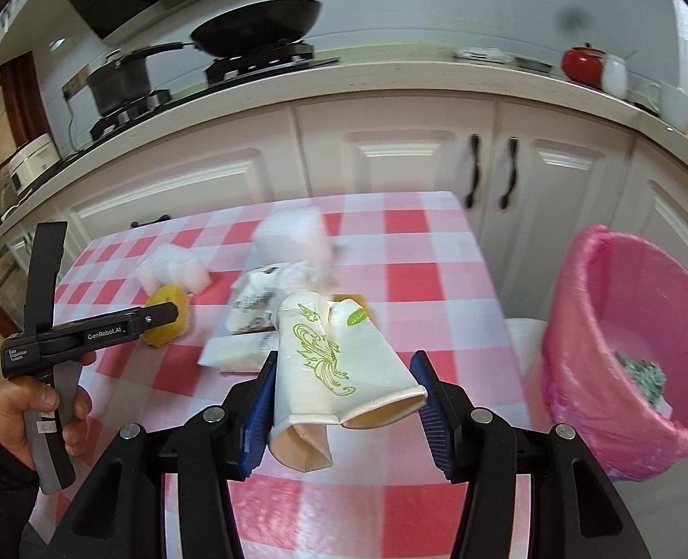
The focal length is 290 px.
### Given the checked tablecloth at (393, 511) and point (587, 266), return the one closer to the camera.
Between the checked tablecloth at (393, 511) and point (587, 266), the one more in the foreground is the checked tablecloth at (393, 511).

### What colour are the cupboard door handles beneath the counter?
They are black.

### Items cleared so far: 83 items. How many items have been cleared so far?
83 items.

### Find the real distance, not the image one, between the checked tablecloth at (393, 511) and point (587, 266).
From the checked tablecloth at (393, 511) to point (587, 266) it is 24.1 centimetres.

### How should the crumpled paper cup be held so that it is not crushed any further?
Gently, with light grip pressure.

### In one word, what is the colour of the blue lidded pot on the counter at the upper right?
Red

